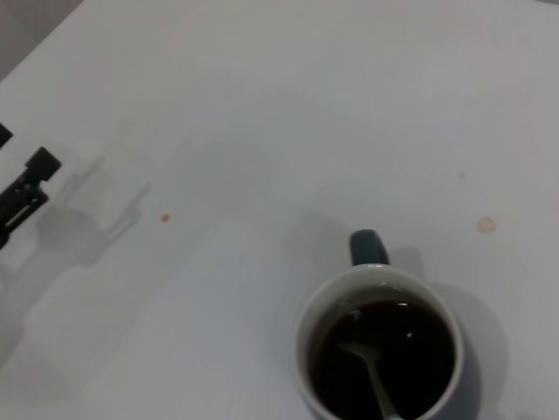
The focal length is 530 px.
measured depth of the point at [501, 213] = 342 millimetres.
farthest of the point at [194, 234] and the point at [545, 347] = The point at [194, 234].
range to the point at [416, 59] = 431 millimetres.
